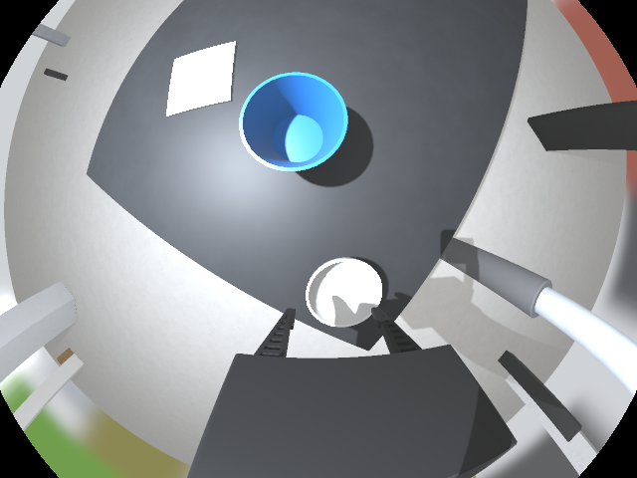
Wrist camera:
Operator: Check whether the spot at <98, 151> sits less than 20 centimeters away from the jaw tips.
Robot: No.
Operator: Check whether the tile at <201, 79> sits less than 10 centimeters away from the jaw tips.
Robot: No.
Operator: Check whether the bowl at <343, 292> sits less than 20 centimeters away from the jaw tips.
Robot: Yes.
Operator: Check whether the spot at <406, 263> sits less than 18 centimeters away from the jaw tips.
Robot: Yes.
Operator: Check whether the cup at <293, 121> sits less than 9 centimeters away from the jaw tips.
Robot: No.
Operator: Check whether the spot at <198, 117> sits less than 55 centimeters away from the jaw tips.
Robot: Yes.
